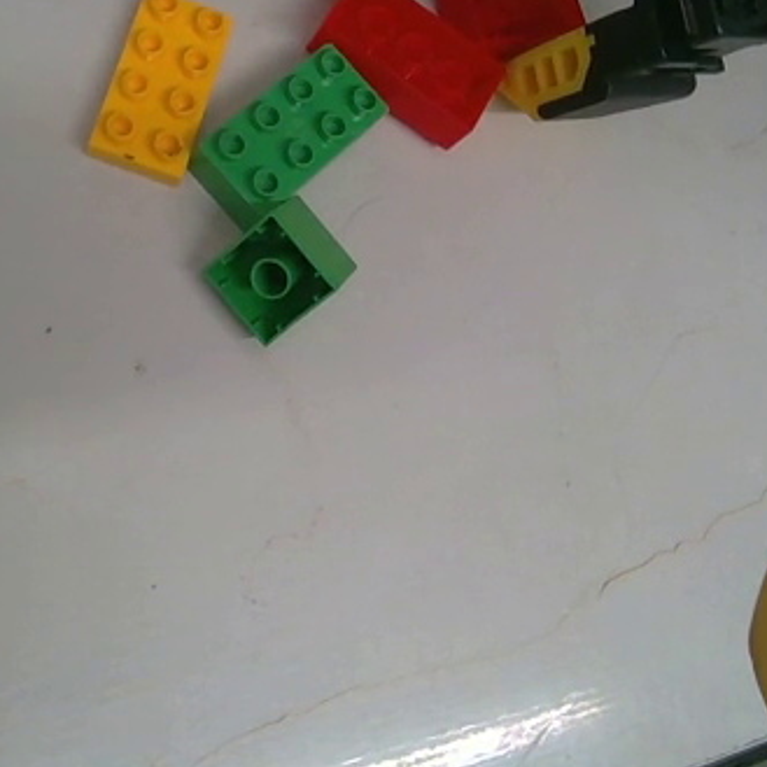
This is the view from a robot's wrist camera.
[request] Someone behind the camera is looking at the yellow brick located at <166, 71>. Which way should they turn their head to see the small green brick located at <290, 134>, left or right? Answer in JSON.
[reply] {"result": "right"}
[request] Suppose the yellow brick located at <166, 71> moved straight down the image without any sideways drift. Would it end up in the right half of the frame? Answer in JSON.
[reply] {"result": "no"}
